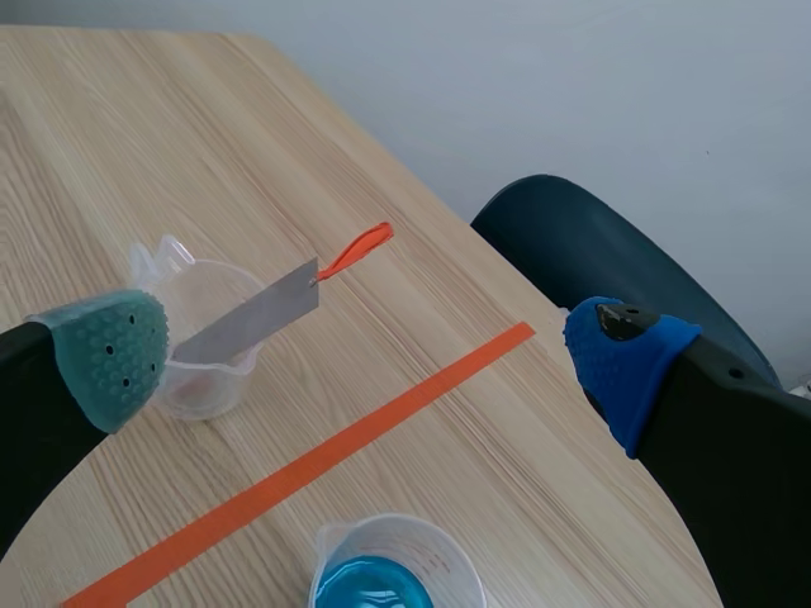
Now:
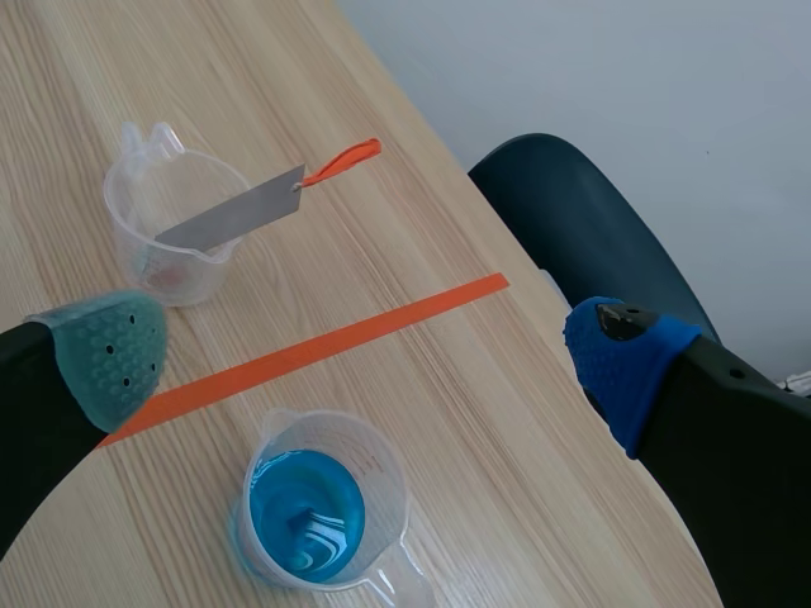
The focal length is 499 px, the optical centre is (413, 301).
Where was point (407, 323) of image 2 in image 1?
[440, 392]
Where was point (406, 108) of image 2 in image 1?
[400, 173]
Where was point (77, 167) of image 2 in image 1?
[89, 291]
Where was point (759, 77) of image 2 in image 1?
[735, 83]
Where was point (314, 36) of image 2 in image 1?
[300, 119]
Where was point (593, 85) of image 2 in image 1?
[574, 117]
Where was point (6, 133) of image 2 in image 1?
[18, 270]
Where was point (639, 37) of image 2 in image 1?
[610, 66]
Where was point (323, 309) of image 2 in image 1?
[354, 394]
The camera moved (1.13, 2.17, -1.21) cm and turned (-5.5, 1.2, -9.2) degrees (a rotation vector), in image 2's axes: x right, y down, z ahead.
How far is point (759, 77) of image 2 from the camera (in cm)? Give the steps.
In image 1: (735, 83)
Lens distortion: small
With the camera's turn undone = (735, 83) rotated by (5.5, -1.2, 9.2) degrees = (769, 83)
Disparity in x = 769 - 759 = 10 px
Pixels from centre = 769 - 413 = 356 px
Depth = (focal length * move right - pixels from centre * move ahead) / disparity = (499 * 1.13 - 356 * (-1.21)) / 10 = (563.87 - (-430.76)) / 10 = 994.63 / 10 = 99.5 cm
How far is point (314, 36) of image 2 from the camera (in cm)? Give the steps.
In image 1: (300, 119)
Lens distortion: small
With the camera's turn undone = (300, 119) rotated by (5.5, -1.2, 9.2) degrees = (320, 44)
Disparity in y = 44 - 36 = 8 px, too small to triangulate
Depth: about 66.4 cm
